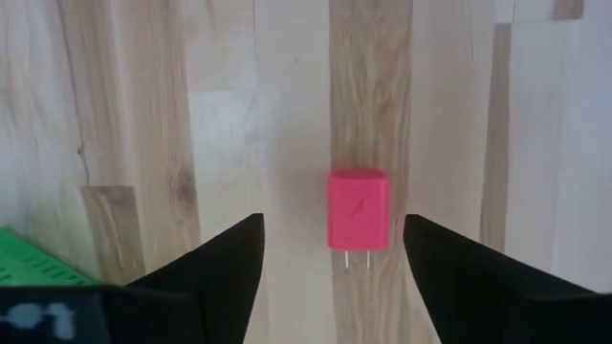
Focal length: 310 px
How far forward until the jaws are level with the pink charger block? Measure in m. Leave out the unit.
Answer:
0.047
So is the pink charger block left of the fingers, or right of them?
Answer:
right
